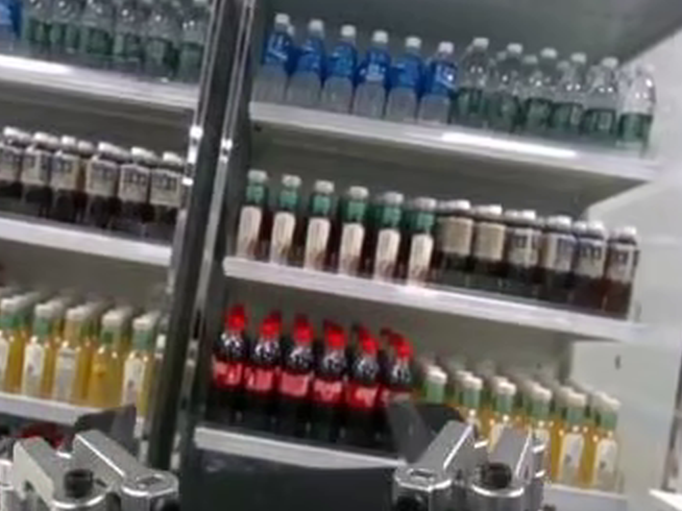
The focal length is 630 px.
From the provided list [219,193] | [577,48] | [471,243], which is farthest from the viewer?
[577,48]

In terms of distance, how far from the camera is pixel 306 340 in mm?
1337

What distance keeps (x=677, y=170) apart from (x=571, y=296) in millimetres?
336

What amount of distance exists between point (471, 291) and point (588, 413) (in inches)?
13.54

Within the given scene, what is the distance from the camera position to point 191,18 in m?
1.385

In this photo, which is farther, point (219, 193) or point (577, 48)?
point (577, 48)

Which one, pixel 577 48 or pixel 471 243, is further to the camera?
pixel 577 48

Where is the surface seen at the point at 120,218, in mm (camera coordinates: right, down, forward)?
(-485, -83, 1331)

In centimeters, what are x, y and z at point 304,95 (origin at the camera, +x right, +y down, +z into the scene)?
(-8.6, -35.7, 141.7)

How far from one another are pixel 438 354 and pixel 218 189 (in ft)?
2.511

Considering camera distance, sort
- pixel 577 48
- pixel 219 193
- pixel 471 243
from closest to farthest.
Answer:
pixel 219 193
pixel 471 243
pixel 577 48

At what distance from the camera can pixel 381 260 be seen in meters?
1.372

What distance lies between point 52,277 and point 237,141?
681 mm

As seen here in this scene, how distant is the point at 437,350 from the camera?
5.451 feet

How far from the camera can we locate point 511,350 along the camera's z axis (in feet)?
5.596

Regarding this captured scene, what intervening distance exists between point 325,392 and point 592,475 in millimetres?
563

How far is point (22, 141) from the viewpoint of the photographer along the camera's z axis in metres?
1.312

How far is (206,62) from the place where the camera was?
1.209m

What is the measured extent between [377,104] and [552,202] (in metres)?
0.568

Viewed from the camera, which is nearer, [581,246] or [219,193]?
[219,193]

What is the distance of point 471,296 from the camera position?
1348 mm

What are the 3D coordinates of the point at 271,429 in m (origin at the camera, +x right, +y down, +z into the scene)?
(-0.147, 0.364, 1.302)

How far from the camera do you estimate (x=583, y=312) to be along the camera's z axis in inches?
54.63
